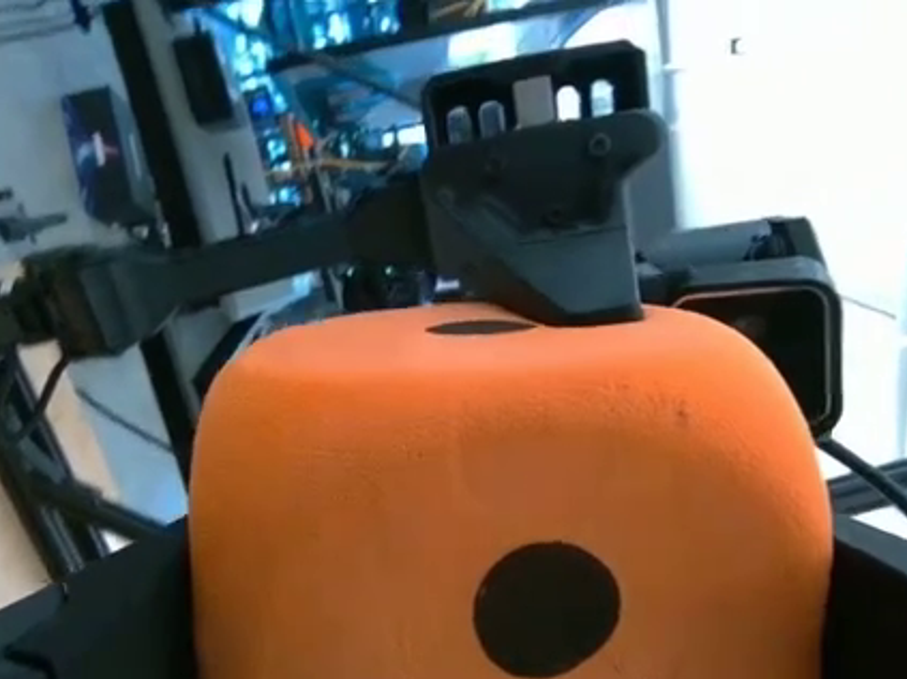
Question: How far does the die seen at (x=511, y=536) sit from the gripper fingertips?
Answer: 3.4 cm

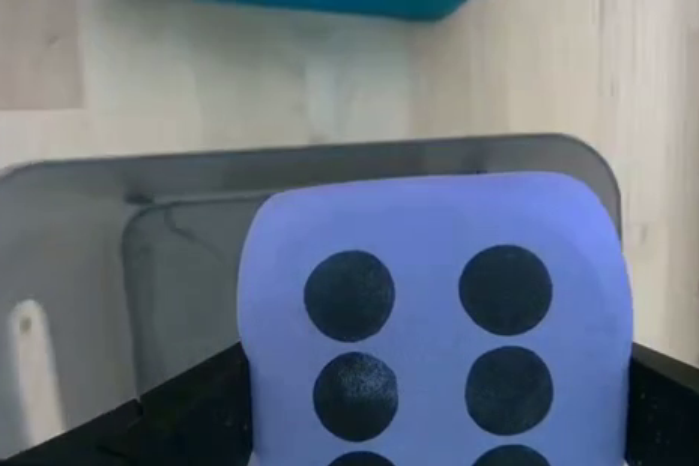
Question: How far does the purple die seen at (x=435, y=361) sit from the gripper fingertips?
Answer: 2.2 cm

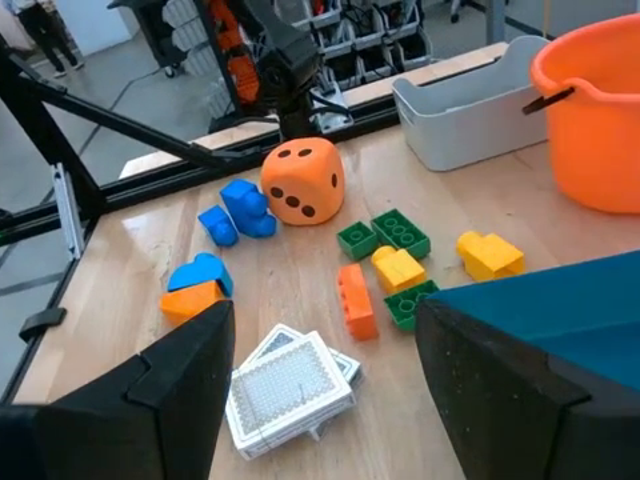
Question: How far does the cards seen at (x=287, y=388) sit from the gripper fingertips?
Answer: 23.1 cm

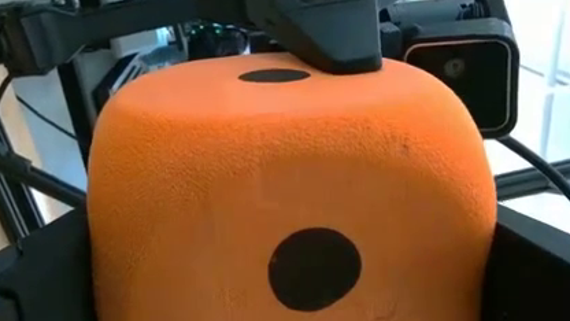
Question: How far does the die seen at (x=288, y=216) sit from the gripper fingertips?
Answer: 3.7 cm

